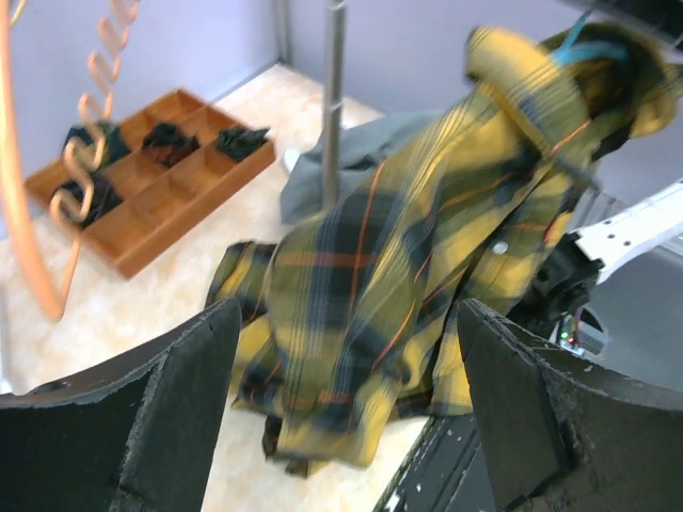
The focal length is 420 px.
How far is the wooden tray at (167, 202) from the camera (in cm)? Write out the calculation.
Physical size ≈ 35.2 cm
Opposite edges: (79, 238), (229, 116)
Size in the image = √((229 − 79)² + (238 − 116)²) = 193 px
Distance = focal length × physical size / size in the image = 420 × 35.2 / 193 = 76.6 cm
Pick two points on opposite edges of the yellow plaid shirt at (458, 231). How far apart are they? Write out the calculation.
Physical size ≈ 51.2 cm
Opposite edges: (256, 411), (659, 54)
Size in the image = √((659 − 256)² + (411 − 54)²) = 538 px
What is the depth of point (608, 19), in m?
0.24
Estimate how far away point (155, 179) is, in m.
0.70
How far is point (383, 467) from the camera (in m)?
0.51
